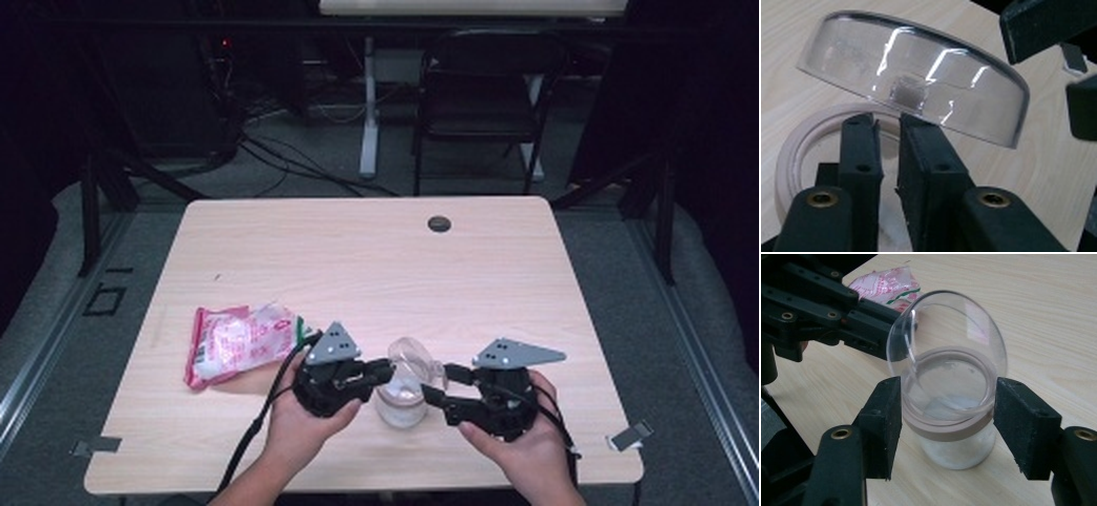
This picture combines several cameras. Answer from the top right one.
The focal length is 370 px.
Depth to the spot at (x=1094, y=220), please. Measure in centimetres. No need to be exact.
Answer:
116 centimetres
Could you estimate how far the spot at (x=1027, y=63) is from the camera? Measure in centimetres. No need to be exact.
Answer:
41 centimetres
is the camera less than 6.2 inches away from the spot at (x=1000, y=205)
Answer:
yes
